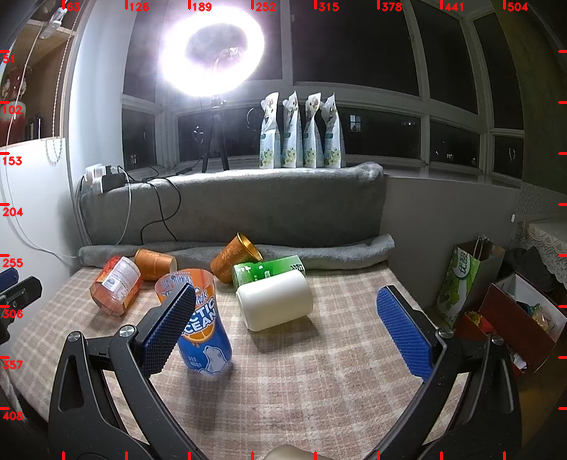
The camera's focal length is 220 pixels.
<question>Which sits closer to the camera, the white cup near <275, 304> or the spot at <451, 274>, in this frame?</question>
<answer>The white cup near <275, 304>, by the look of it.</answer>
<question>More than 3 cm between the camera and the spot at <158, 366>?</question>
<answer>Yes</answer>
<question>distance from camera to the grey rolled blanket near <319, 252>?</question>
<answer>Approximately 42.2 cm.</answer>
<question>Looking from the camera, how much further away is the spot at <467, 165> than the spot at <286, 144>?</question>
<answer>About 58.9 cm further away.</answer>
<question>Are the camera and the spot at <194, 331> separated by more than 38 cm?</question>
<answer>No</answer>
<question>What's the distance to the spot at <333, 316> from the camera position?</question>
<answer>Its depth is about 31.3 cm.</answer>
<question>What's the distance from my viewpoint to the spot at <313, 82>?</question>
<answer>Depth: 103.1 cm.</answer>
